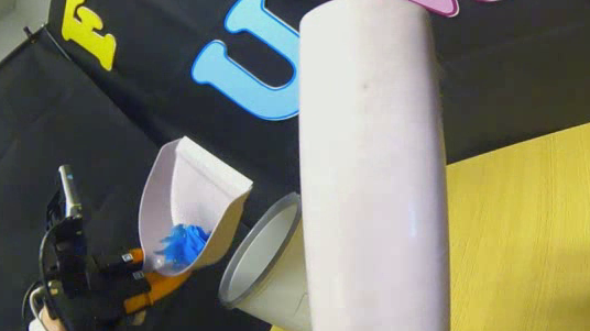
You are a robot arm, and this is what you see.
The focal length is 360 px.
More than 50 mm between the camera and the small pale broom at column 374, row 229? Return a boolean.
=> true
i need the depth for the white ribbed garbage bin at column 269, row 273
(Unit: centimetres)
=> approx. 46.8 cm
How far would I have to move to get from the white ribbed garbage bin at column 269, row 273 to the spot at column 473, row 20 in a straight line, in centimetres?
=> approx. 53.7 cm
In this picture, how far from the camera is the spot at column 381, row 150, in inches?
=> approx. 3.4 in
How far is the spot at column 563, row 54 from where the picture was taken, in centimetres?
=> approx. 42.2 cm
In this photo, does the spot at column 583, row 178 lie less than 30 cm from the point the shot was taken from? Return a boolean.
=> false
